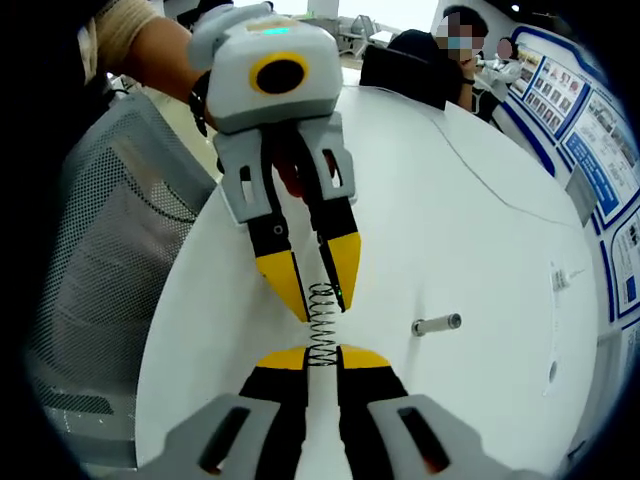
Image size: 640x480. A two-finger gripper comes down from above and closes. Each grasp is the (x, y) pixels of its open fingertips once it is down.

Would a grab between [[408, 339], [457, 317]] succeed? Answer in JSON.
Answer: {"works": true}

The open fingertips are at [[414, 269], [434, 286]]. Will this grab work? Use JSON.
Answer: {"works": false, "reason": "misses"}

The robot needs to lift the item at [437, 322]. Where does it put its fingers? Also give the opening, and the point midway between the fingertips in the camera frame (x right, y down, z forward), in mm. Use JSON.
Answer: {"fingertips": [[431, 308], [433, 342]], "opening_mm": 30, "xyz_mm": [91, 65, 150]}

